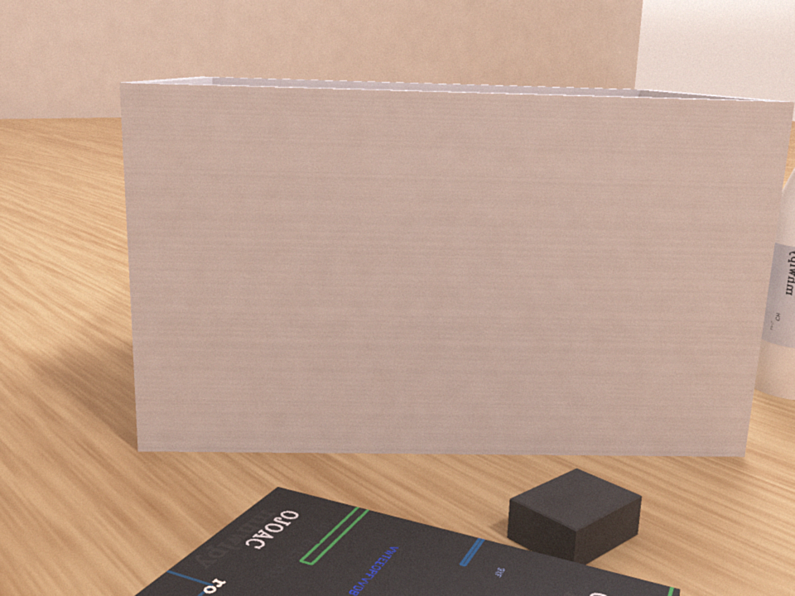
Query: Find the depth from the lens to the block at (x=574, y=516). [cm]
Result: approximately 42.7cm
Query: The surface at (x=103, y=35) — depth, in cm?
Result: approximately 345.0cm
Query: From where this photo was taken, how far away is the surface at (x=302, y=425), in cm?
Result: approximately 53.9cm
